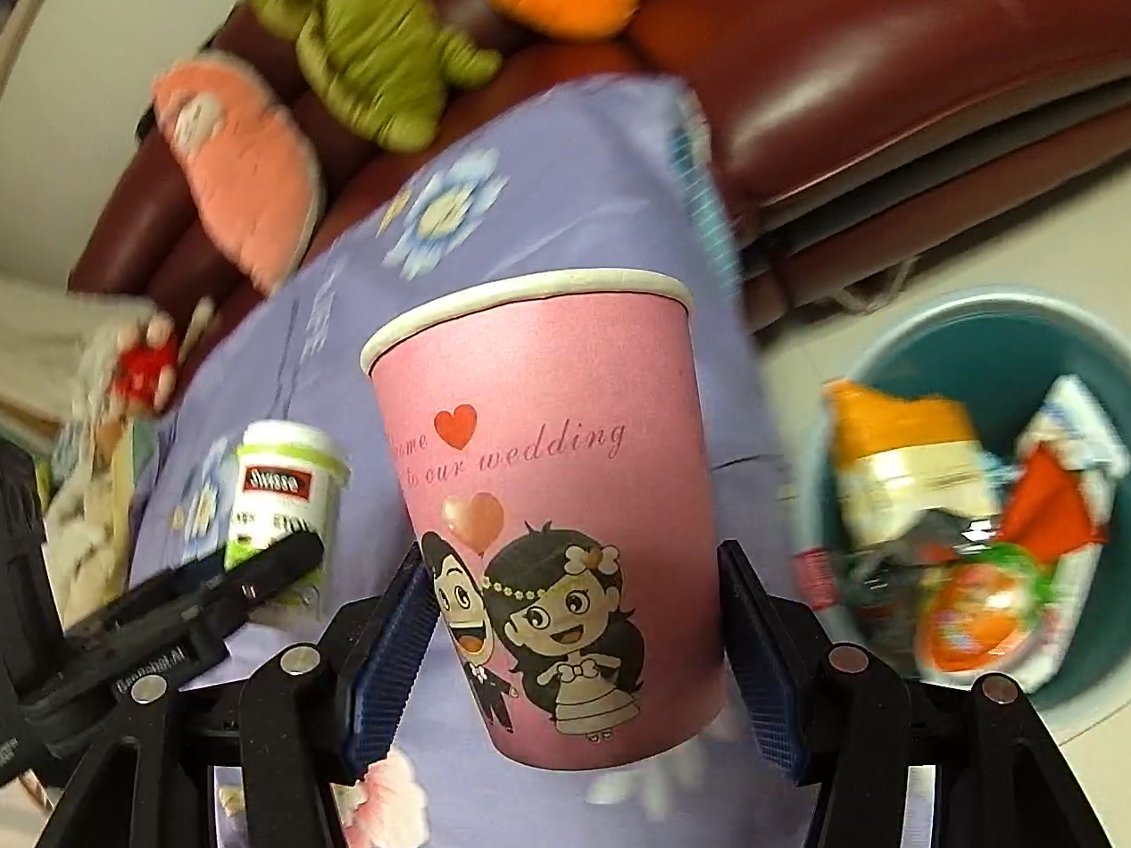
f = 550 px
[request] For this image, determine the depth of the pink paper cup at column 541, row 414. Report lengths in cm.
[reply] Roughly 8.2 cm.
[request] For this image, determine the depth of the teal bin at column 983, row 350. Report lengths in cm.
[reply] Roughly 25.7 cm.
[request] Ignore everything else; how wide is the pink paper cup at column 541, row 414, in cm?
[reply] roughly 5.2 cm
